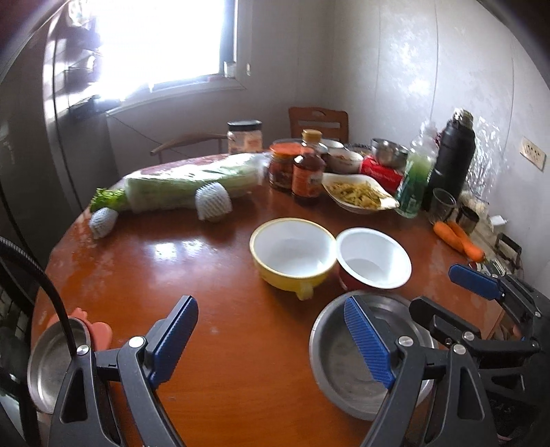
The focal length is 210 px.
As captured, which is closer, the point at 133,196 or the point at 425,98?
the point at 133,196

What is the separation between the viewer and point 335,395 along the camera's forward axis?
132mm

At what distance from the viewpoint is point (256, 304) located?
0.828 feet

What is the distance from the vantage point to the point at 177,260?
30.2cm

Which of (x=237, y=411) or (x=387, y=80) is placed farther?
(x=387, y=80)

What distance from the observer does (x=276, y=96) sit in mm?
1179

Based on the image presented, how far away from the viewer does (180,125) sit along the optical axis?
109.6 centimetres

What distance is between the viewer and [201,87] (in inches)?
39.14

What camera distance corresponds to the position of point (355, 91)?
3.308ft

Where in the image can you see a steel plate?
(57, 361)

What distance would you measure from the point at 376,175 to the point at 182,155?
3.836 ft

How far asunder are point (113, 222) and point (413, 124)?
1207 millimetres

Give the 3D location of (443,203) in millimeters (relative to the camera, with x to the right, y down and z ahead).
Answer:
(376, -82, 346)

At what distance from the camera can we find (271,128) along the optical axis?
1.311 metres

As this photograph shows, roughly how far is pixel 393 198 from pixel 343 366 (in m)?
0.379

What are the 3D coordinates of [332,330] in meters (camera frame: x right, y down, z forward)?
(0.061, 0.092, 0.197)

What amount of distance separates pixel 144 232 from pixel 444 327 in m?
0.441

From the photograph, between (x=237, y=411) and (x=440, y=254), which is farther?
(x=440, y=254)

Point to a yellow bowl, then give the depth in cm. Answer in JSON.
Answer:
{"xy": [292, 254], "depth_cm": 31.1}
